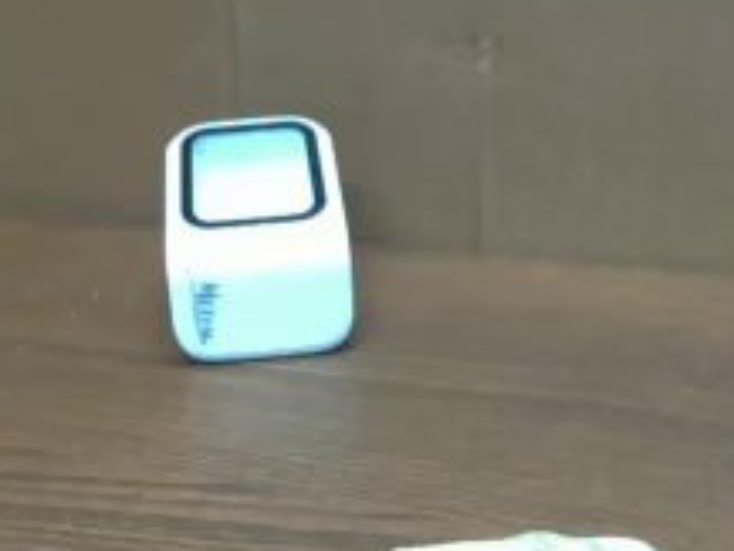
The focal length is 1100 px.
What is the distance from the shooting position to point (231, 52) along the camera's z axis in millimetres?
660

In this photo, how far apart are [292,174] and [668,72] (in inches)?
7.86

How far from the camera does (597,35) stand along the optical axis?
58.4 centimetres

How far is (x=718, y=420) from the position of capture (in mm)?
484

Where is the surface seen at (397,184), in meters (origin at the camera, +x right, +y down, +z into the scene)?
(0.017, -0.054, 0.658)

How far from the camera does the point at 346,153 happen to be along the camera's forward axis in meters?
0.661

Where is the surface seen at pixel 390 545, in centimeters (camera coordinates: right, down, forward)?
(0.8, 10.1, 41.0)

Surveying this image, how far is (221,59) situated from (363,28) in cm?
9.5

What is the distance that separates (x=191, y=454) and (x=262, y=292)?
95 millimetres

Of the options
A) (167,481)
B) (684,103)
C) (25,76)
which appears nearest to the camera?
(167,481)

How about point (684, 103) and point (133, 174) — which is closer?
point (684, 103)

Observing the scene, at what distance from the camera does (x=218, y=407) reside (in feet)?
1.660

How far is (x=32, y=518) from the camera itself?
431mm

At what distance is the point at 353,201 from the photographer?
0.673 m

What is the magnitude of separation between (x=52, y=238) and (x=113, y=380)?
214 millimetres

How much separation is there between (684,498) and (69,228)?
45.9cm

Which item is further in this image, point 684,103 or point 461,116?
point 461,116

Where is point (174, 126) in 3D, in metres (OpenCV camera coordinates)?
(-0.124, -0.095, 0.697)

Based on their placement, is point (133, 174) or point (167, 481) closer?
point (167, 481)

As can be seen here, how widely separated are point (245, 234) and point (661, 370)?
207 mm

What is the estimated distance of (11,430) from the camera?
19.37 inches

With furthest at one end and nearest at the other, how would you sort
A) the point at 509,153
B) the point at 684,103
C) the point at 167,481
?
the point at 509,153
the point at 684,103
the point at 167,481

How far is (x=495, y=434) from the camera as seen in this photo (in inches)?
18.80
